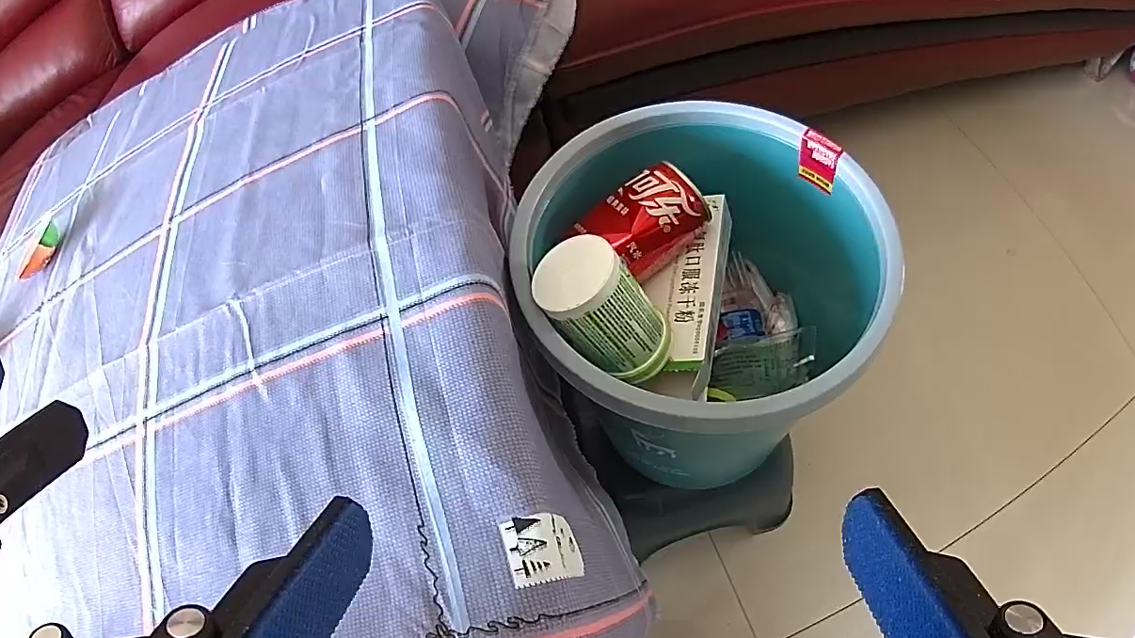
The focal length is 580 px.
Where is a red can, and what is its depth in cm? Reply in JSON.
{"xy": [654, 209], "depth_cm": 35.5}
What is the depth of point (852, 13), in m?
0.62
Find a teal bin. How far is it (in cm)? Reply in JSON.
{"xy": [827, 247], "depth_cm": 39.4}
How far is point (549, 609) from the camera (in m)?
0.19
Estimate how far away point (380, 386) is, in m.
0.24
